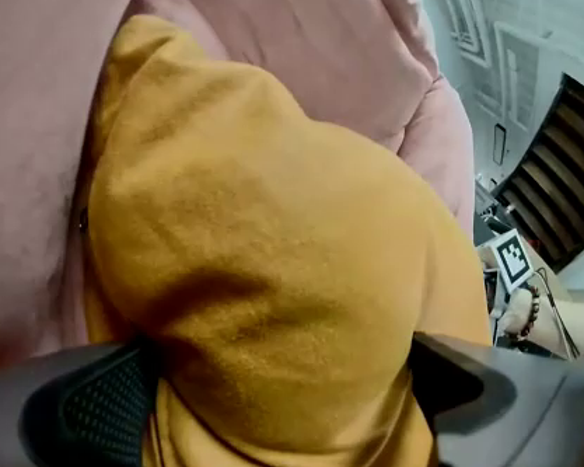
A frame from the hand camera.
Input: The point at column 464, row 126 vs the point at column 457, row 86, which is nearer the lens? Reply in plain English.
Output: Should be the point at column 464, row 126.
Input: distance from the point at column 408, row 125 to the point at column 457, row 86? (Unit: cm) Reply in plain English.
Output: I'd say 350.0 centimetres.
Input: Distance of the point at column 408, row 125 from camera < 20 centimetres?
Output: no
Input: What's the depth of the point at column 453, row 178 in this frame? (Unit: cm) Reply in plain English.
Output: Estimated at 30.4 centimetres.
Input: How far apart are the point at column 464, row 126 and the point at column 453, row 178 in real space, point to point? (Unit: cm) Reply in plain English.
Output: Roughly 12.6 centimetres.
